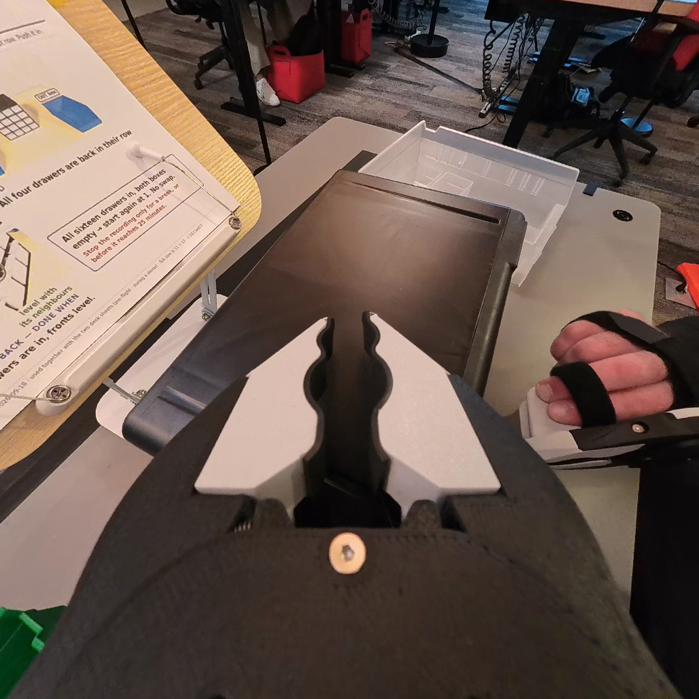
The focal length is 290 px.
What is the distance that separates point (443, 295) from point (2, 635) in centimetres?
37.1

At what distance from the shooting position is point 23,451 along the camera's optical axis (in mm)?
191

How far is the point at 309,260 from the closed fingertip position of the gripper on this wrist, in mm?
68

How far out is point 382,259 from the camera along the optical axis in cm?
19.6

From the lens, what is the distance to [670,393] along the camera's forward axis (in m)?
0.206

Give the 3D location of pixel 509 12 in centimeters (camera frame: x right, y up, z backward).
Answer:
(71.0, 149.1, -129.9)

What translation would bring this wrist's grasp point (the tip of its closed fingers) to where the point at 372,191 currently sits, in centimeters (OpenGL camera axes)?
(1.9, 11.2, -8.5)

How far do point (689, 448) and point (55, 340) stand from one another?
0.433 meters

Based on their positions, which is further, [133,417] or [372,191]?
[372,191]

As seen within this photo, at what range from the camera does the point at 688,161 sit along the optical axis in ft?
6.449

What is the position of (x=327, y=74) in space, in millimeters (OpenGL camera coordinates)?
(-198, 2473, -2637)

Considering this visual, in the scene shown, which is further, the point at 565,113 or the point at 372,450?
the point at 565,113

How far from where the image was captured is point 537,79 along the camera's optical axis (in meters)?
1.328

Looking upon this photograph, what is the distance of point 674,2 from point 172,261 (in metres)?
1.832

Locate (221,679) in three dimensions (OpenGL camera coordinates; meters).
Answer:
(-0.016, -0.042, -0.037)

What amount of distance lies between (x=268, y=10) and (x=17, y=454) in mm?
3256

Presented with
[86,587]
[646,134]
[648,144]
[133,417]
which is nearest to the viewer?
[86,587]

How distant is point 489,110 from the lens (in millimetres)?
2216

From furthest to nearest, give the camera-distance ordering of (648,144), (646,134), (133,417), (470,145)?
(646,134)
(648,144)
(470,145)
(133,417)

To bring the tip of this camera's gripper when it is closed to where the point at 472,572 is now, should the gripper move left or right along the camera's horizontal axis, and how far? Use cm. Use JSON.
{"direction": "right", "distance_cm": 1.9}

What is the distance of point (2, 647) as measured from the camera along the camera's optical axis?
0.659 feet

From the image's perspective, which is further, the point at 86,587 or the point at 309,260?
the point at 309,260

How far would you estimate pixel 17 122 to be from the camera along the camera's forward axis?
0.659 ft

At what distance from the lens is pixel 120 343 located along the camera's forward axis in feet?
0.697

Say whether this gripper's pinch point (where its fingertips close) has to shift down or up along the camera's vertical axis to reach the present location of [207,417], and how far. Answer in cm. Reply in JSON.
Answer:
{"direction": "down", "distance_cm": 3.4}

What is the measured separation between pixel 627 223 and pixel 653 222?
0.052 meters

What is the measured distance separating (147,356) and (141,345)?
2.8 centimetres
